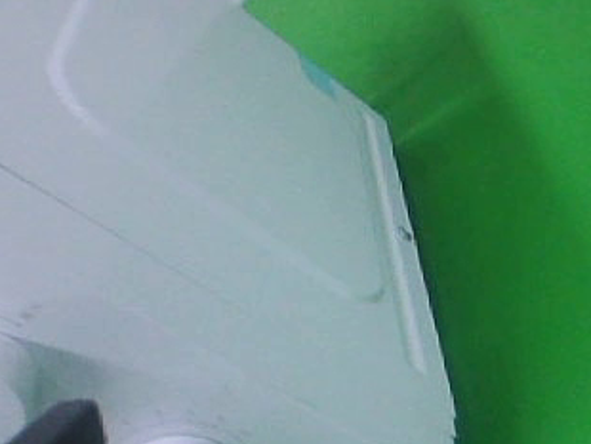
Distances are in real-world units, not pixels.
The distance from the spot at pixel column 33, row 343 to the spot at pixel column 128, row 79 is 0.124 meters.
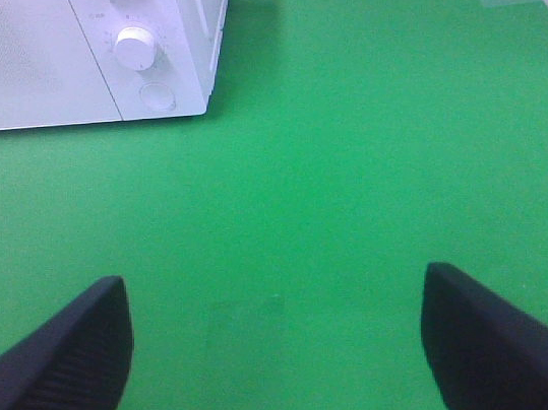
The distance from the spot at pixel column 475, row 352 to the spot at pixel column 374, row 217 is 0.349 meters.
